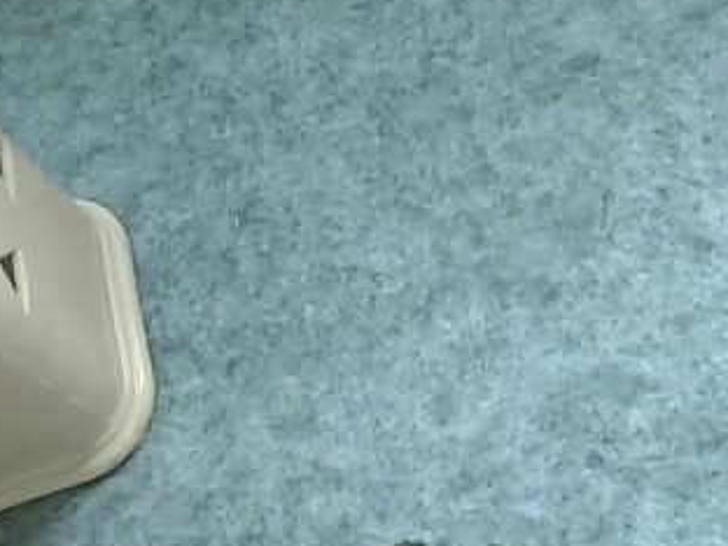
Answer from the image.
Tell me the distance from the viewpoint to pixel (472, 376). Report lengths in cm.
21.9 centimetres

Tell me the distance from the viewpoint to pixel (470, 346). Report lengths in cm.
22.3 centimetres

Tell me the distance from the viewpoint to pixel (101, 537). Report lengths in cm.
22.9 centimetres

